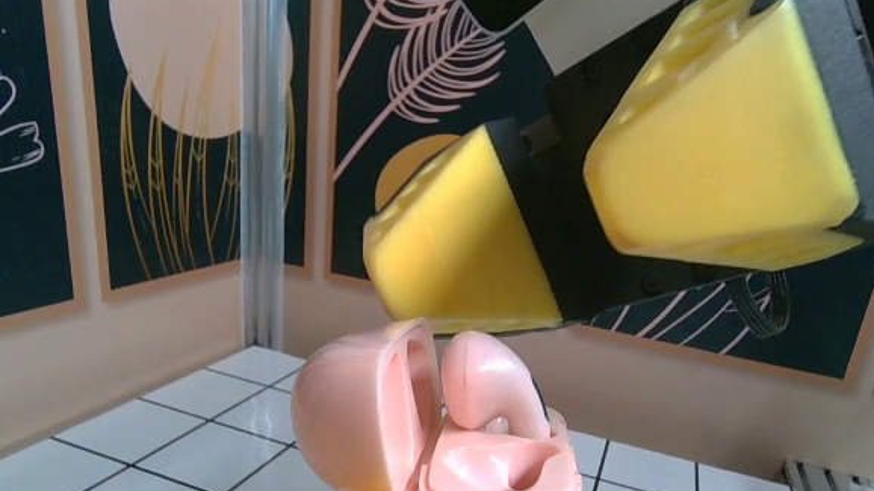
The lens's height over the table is three hundred twenty-nine millimetres.
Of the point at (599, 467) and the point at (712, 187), the point at (712, 187) is higher.
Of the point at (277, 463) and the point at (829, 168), the point at (829, 168) is higher.
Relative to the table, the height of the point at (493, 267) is two hundred ninety-five millimetres.
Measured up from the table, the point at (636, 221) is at three hundred eighteen millimetres.
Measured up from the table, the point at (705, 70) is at three hundred forty millimetres.
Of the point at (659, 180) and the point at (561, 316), the point at (659, 180) is higher.
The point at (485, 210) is three hundred eight millimetres above the table.
